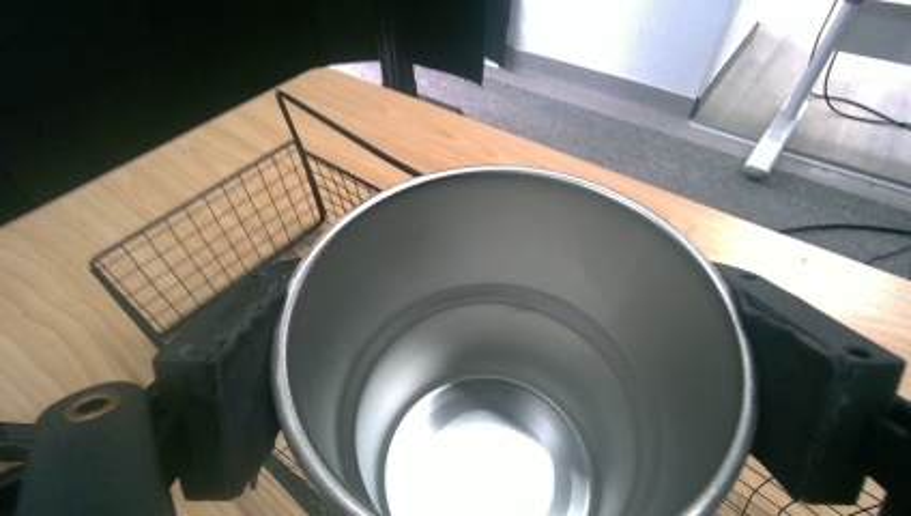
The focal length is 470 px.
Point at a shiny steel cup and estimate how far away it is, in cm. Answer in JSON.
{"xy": [514, 373], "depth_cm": 12.5}
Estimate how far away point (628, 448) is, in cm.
9.4
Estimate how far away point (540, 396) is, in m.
0.12
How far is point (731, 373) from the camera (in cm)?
7.2
